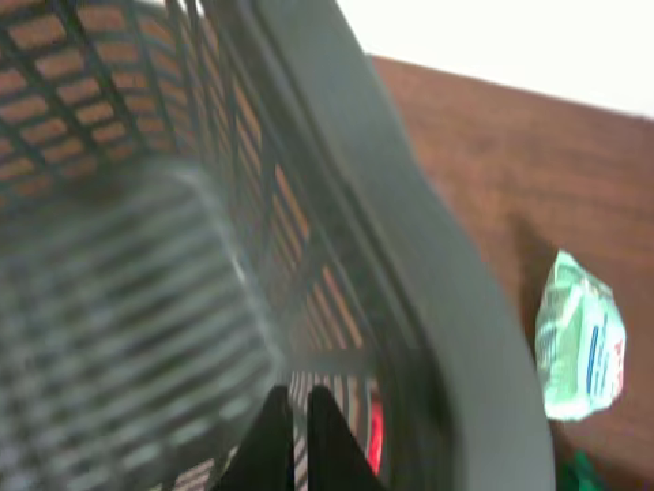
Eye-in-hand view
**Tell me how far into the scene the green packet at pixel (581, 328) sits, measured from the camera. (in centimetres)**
32.1 centimetres

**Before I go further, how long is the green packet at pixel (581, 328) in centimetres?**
11.0 centimetres

